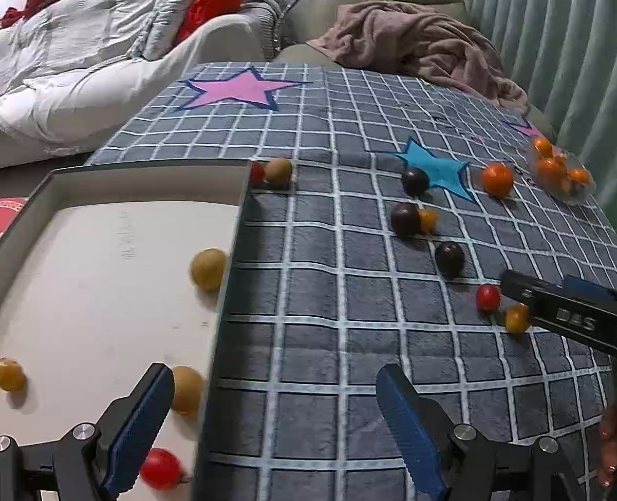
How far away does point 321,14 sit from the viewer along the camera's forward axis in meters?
1.074

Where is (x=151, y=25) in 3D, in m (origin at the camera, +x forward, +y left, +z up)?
(0.866, 0.551, 0.877)

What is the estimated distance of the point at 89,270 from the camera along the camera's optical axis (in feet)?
0.648

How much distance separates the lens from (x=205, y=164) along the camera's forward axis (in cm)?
24.9

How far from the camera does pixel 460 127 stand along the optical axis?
440 mm

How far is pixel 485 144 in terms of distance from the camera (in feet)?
1.346

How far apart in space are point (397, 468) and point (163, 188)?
274mm

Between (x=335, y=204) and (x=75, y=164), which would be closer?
(x=335, y=204)

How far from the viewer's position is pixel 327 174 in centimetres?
30.0

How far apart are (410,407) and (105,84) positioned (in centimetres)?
128.6

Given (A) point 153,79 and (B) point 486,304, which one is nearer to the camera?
(B) point 486,304

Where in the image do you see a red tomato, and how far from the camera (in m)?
[161,467], 0.108 m

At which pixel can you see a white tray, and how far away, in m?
(66, 189), 0.244 m

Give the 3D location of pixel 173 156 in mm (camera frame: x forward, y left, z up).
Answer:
(311, 142, 105)

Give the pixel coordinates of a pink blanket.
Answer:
[415,45]

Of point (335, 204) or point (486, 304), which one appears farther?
point (335, 204)

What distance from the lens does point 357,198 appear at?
0.912 ft

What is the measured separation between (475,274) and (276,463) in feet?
0.659

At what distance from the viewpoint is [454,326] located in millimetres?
198

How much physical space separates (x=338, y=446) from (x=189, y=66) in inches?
40.30

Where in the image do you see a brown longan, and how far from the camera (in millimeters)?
(208, 269), 186 millimeters
